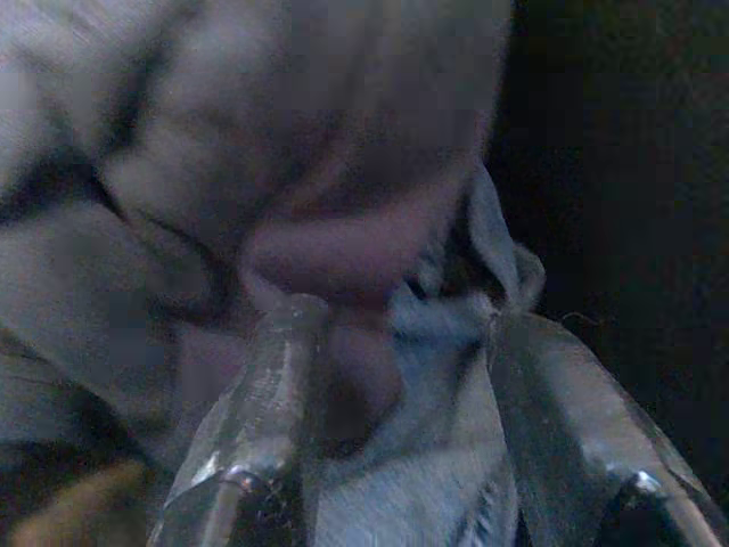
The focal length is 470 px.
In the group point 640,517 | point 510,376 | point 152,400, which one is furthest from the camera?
point 152,400

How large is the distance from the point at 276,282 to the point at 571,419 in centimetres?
7.4

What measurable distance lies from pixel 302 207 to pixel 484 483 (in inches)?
4.16

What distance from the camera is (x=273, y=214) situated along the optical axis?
0.111 metres

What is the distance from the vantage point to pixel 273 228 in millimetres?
112

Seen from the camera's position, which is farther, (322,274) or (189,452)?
(322,274)

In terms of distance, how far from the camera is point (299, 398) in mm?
64

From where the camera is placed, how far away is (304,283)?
11.6 centimetres

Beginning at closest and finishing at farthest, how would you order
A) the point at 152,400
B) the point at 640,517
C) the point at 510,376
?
the point at 640,517
the point at 510,376
the point at 152,400

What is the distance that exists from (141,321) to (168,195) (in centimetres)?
3.1

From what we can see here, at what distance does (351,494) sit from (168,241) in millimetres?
99

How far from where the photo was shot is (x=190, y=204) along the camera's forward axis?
0.101 m

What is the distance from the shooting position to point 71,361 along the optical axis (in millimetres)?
99

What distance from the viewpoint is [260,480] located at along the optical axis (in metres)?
0.055

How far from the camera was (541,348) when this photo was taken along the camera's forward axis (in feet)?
0.253

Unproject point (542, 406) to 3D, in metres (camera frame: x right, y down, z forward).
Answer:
(0.027, 0.020, 0.070)

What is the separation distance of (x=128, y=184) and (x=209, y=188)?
17 millimetres

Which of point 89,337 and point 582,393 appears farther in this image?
point 89,337

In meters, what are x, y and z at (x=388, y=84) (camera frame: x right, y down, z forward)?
(0.005, -0.041, 0.100)

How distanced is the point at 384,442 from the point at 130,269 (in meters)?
0.099

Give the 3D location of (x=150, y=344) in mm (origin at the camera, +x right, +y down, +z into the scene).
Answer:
(-52, 17, 110)

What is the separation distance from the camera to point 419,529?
0.464 ft

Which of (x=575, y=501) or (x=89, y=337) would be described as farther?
(x=89, y=337)
